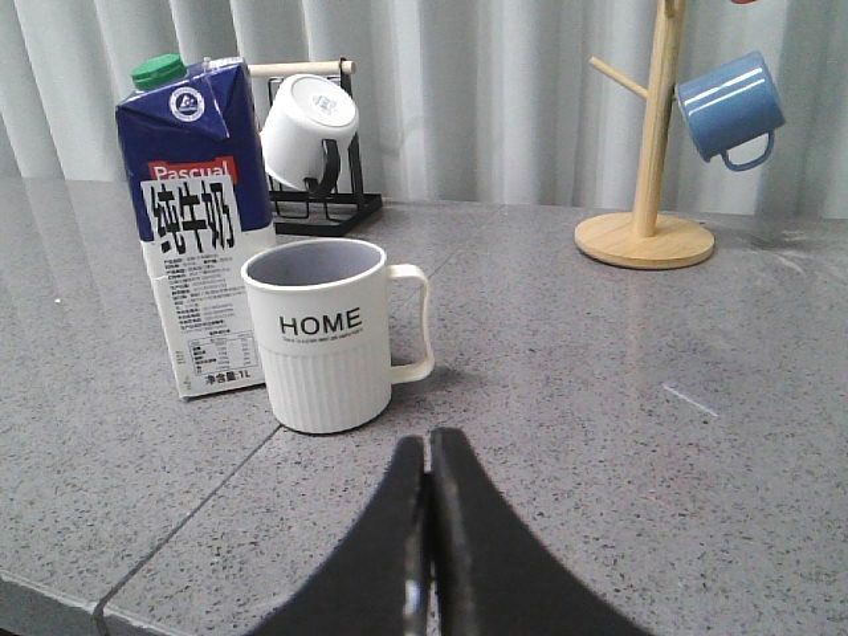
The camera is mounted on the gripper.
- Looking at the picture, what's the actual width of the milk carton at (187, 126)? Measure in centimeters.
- 7.6 cm
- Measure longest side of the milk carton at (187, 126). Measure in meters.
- 0.207 m
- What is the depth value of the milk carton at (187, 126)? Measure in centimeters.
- 36.9 cm
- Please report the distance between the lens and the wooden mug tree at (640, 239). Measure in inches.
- 24.7 in
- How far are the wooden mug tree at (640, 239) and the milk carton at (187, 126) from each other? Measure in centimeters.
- 43.1 cm
